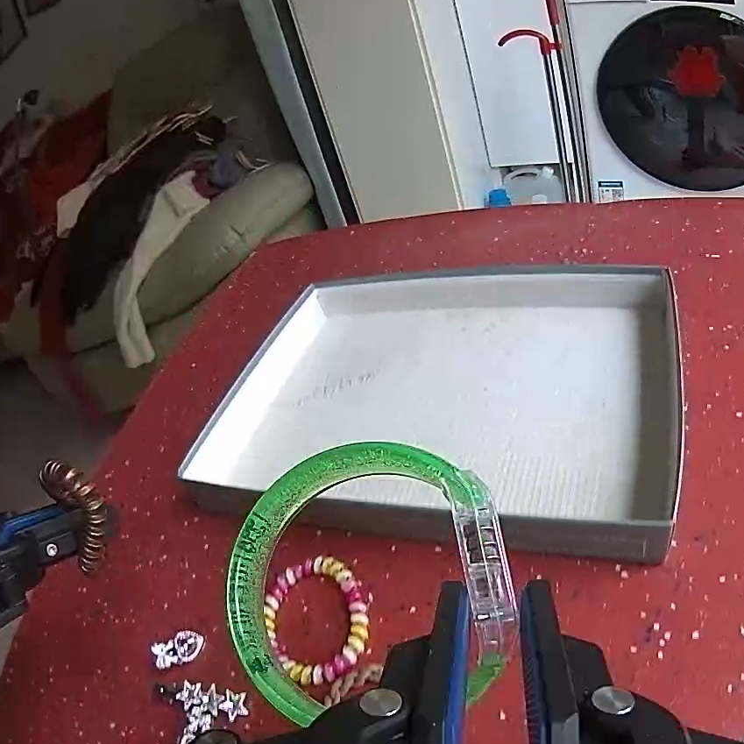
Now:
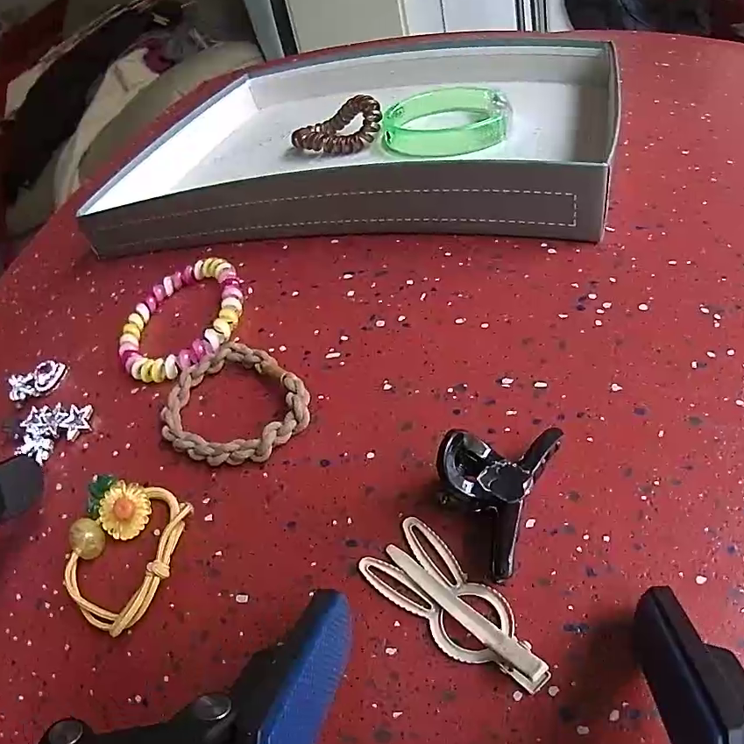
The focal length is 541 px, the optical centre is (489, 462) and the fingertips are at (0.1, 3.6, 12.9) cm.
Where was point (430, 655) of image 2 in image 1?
out of view
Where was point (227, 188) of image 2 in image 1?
[330, 501]
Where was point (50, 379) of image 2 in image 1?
[191, 649]
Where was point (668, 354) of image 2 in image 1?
[711, 682]
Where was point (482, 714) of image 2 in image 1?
out of view
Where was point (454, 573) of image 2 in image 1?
out of view
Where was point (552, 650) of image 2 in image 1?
out of view
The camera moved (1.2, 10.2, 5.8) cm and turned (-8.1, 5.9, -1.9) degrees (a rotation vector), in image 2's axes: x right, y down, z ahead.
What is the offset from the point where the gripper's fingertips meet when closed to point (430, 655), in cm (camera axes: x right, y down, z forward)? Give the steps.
In image 1: out of view, so can't triangulate
Estimated depth ≈ 12.4 cm
Right of the camera ≈ -1.4 cm
Down from the camera ≈ 4.7 cm
From the fingertips = (right, down, depth) − fingertips = (-1.4, 4.7, 12.4) − (0.1, 3.6, 12.9) = (-1.5, 1.1, -0.5) cm
Would closing now pinch that exact spot? yes
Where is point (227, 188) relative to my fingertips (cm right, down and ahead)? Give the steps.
In image 1: (330, 501)
Lens distortion: too large to triangulate
Estimated depth ≈ 19.7 cm
Right of the camera ≈ -11.7 cm
Down from the camera ≈ -12.2 cm
From the fingertips = (right, down, depth) − fingertips = (-11.7, -12.2, 19.7) − (0.1, 3.6, 12.9) = (-11.8, -15.8, 6.8) cm
Would closing now pinch that exact spot? no
